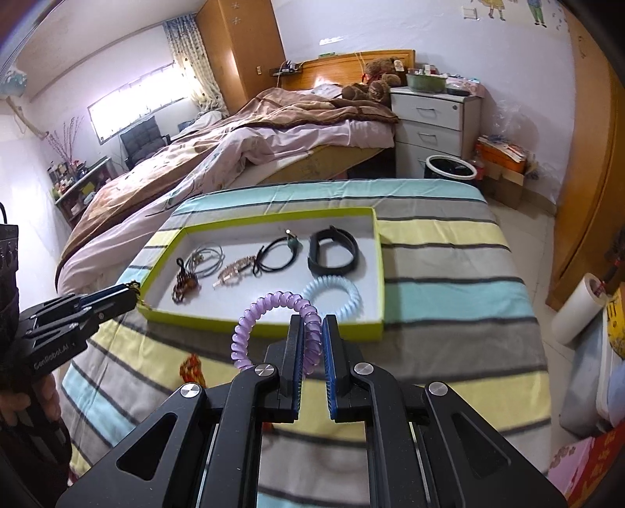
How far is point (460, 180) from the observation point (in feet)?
2.639

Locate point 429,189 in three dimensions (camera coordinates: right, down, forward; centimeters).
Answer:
(18.3, -11.1, 32.5)

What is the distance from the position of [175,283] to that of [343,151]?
94.1 cm

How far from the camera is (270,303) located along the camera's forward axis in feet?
0.444

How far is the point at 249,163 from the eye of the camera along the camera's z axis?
2.726 ft

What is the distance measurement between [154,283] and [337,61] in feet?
6.614

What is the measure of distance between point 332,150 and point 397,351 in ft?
3.145

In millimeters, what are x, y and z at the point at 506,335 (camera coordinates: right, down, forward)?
(173, 64, 153)

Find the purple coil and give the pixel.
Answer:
(274, 316)

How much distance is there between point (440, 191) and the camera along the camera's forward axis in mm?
318

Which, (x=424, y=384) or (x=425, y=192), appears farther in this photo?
(x=425, y=192)

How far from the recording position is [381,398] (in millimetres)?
63

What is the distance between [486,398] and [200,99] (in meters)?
3.148

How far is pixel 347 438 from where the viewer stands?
13.7 centimetres

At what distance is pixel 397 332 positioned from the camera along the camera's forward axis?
18.9cm

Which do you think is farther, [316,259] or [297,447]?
[316,259]

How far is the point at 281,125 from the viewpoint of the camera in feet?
2.982

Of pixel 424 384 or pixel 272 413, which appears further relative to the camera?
pixel 424 384
